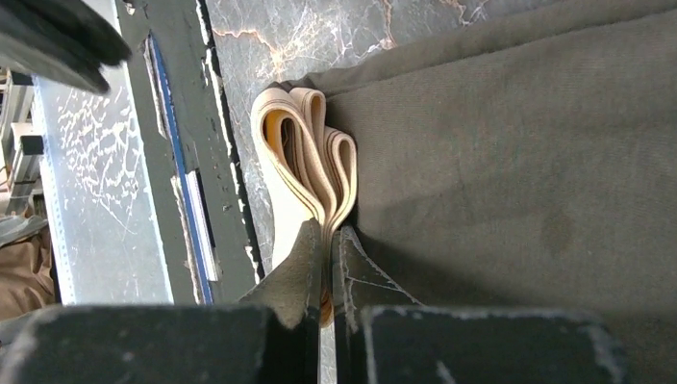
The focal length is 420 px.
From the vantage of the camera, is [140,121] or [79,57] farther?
[140,121]

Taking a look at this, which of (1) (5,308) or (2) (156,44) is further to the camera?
(1) (5,308)

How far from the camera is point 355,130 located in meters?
0.146

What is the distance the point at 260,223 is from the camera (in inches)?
8.36

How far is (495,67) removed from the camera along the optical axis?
11.1 cm

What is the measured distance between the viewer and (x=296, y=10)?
173 mm

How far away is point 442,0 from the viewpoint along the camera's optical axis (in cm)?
12.5

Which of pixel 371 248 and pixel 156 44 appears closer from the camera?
pixel 371 248

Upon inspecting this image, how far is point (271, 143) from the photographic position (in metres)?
0.142

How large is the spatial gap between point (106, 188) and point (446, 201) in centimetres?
36.5

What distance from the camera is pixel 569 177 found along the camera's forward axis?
0.328 ft

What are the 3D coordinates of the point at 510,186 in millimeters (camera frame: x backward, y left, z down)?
(-110, -45, -2)

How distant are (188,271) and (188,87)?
119 mm

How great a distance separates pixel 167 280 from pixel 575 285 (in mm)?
274

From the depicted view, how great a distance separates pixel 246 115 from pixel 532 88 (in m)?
0.144

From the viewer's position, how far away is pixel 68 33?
2.82 inches

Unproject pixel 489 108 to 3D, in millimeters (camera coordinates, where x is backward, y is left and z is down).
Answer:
(-112, -41, -23)

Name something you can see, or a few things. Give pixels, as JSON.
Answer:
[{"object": "tan band", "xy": [304, 151]}]
